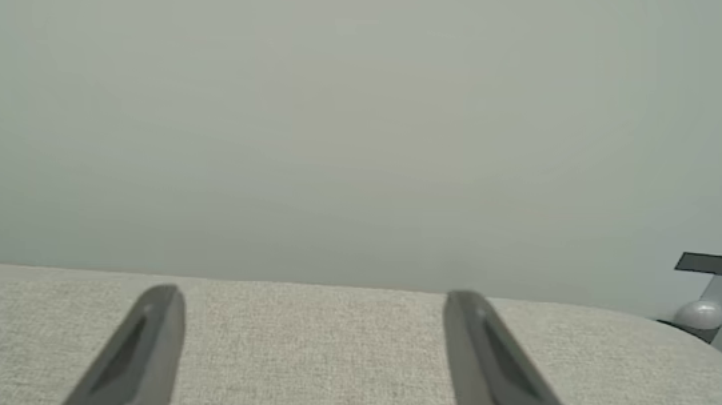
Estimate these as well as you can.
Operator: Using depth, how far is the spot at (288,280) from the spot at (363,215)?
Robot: Roughly 97mm in a straight line.
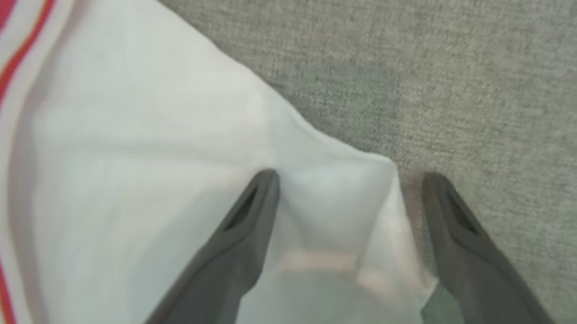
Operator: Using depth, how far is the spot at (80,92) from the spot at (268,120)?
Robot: Roughly 47mm in a straight line.
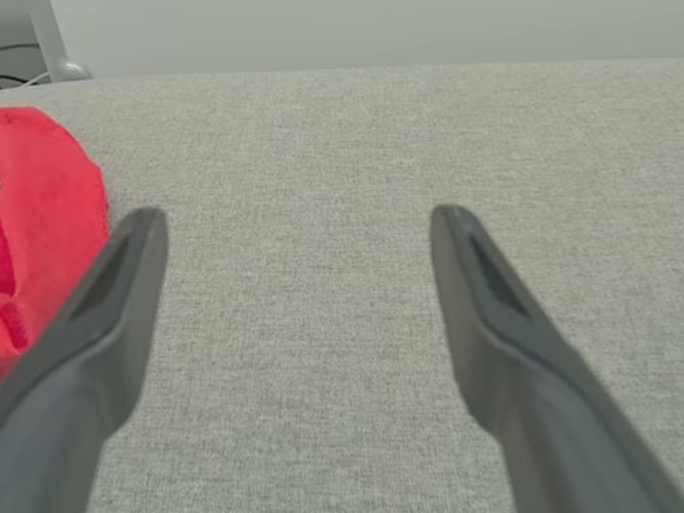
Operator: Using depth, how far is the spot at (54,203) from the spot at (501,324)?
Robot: Roughly 230mm in a straight line.
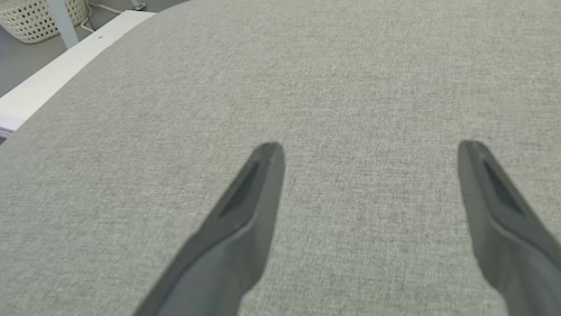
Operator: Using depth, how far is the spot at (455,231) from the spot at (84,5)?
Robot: Roughly 1397mm in a straight line.
